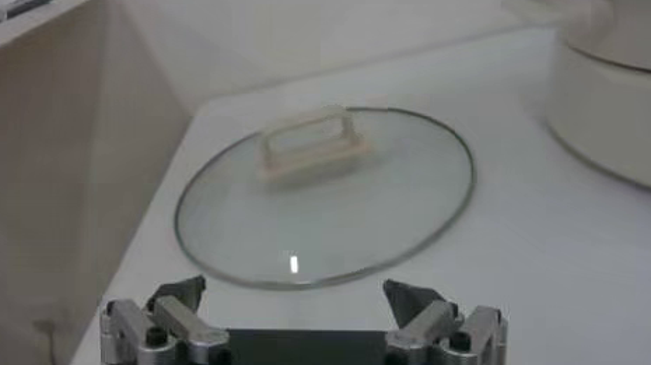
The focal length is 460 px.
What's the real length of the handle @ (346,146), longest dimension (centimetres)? about 8.8 centimetres
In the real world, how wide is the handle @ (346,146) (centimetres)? about 4.7 centimetres
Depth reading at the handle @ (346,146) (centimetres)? about 41.9 centimetres
